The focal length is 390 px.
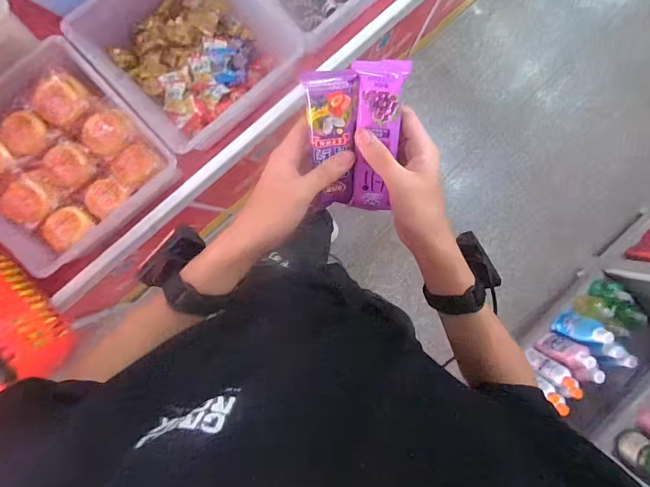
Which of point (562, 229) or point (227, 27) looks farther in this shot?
point (562, 229)

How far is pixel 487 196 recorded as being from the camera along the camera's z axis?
160.7 centimetres

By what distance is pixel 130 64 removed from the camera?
79.1 cm

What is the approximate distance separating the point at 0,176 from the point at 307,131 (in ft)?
2.10

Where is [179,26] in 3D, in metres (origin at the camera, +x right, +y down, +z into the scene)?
(-0.281, -0.430, 0.779)

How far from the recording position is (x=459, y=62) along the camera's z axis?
1.51 meters

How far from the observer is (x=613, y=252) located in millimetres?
1548

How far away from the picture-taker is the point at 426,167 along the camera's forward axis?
13.87 inches

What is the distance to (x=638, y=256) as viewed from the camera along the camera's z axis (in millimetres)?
1440

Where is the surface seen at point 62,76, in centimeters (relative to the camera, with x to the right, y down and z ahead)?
(-45.2, -29.4, 71.6)

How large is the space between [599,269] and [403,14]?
1398 mm

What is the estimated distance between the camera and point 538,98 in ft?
5.44

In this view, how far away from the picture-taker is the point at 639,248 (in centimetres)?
145.1

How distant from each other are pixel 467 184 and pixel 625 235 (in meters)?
0.70

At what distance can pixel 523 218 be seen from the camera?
5.210ft

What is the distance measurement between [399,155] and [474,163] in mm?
1365

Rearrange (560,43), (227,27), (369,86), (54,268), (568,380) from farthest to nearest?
(560,43)
(568,380)
(227,27)
(54,268)
(369,86)

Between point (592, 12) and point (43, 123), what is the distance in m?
1.94

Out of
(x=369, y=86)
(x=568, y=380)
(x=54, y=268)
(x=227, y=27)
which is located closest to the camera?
(x=369, y=86)

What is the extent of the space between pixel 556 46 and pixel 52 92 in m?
1.80

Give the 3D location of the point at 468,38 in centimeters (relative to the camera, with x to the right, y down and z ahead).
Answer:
(60.5, -86.0, 153.4)

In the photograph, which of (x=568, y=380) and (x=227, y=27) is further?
(x=568, y=380)

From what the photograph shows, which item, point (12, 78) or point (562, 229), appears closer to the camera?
point (12, 78)
